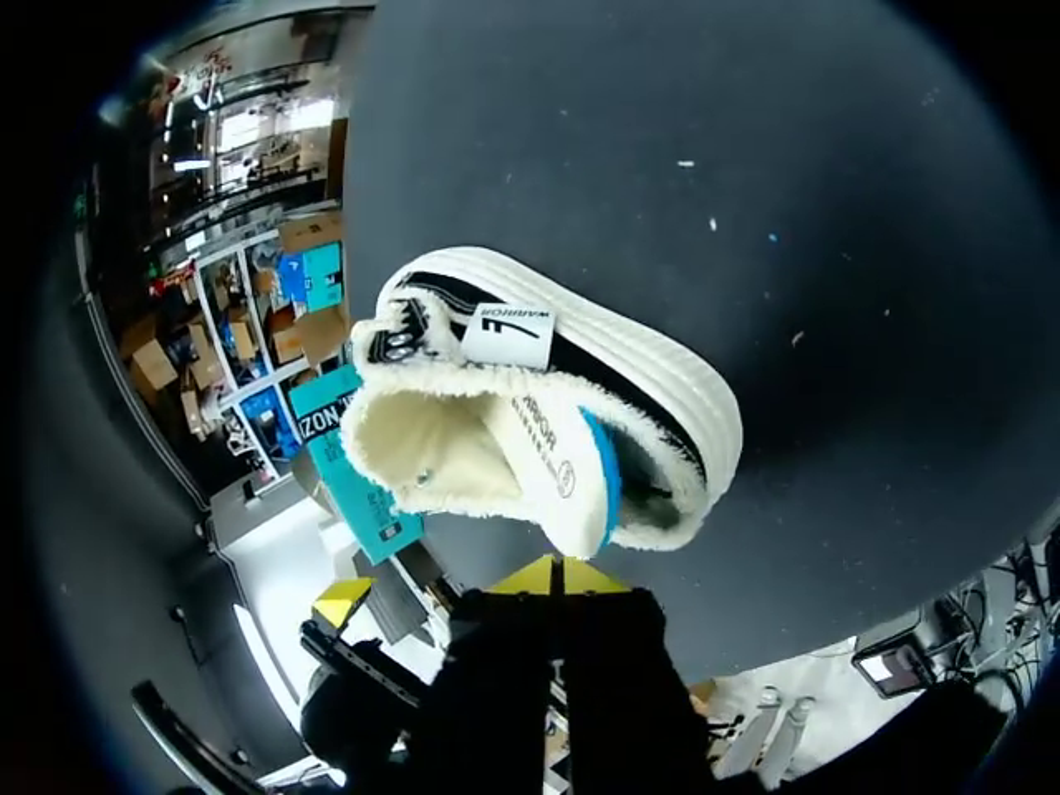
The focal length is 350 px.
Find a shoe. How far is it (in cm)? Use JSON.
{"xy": [608, 446], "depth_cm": 11.3}
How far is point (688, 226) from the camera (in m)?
0.109
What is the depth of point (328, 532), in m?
2.914
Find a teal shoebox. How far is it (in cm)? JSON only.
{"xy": [385, 530], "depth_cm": 59.8}
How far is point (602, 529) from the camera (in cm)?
11.6
